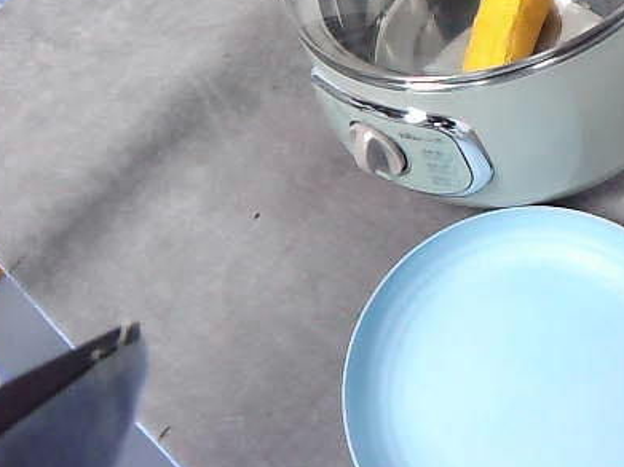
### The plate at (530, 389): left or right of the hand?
right

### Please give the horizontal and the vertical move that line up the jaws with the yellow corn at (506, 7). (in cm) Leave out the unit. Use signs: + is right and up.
+6.4, +2.7

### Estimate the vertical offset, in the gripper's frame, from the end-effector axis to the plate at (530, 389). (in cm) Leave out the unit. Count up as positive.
-16.1

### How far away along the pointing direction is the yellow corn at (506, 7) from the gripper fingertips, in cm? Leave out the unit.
32.4

